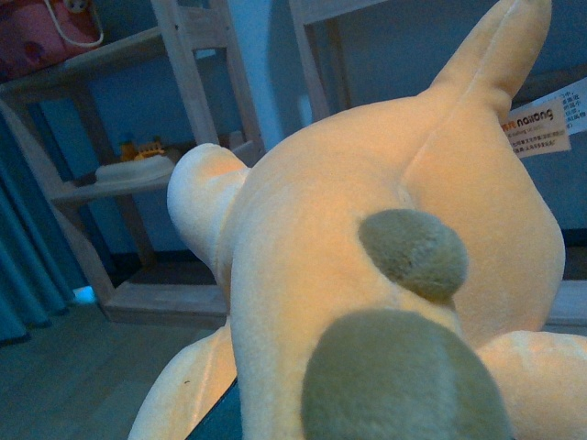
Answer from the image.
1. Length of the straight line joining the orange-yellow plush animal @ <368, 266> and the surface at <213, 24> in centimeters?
about 91.4cm
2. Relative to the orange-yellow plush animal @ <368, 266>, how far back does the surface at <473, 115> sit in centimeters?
about 6.8cm
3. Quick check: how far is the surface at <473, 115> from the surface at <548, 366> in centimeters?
about 8.6cm
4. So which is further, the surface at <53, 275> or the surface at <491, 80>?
the surface at <53, 275>
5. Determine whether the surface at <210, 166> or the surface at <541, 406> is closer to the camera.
the surface at <541, 406>
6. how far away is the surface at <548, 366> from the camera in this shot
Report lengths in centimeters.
about 10.0cm
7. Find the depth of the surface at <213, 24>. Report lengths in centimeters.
about 82.8cm
